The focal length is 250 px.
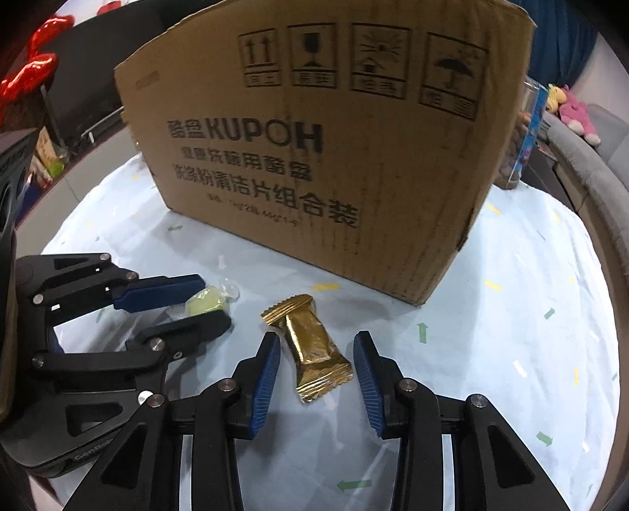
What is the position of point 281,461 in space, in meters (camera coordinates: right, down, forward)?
(-0.016, 0.096, 0.085)

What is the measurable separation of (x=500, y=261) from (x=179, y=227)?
0.27 meters

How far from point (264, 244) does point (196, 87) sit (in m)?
0.11

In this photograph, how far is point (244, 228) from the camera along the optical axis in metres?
0.16

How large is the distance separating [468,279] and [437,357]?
0.06m

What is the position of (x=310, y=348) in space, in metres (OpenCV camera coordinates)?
(-0.002, 0.045, 0.114)

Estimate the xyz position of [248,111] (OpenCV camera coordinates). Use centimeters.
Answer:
(-2.8, -6.1, 8.8)

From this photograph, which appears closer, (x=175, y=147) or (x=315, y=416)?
(x=315, y=416)

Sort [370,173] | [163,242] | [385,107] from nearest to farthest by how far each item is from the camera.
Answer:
1. [385,107]
2. [370,173]
3. [163,242]

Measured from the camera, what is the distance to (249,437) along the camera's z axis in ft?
0.20

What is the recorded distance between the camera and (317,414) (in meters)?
0.10

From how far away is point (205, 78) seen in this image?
0.267 feet

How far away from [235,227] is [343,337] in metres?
0.10

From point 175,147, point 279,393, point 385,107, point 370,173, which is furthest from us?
point 175,147

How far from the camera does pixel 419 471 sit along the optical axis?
38mm

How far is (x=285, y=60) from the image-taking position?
0.07 meters

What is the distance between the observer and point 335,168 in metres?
0.09

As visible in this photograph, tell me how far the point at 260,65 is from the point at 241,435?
126mm

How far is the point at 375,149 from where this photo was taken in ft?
0.25

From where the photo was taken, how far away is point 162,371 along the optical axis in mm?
80

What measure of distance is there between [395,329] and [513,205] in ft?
0.69

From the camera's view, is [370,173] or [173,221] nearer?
[370,173]
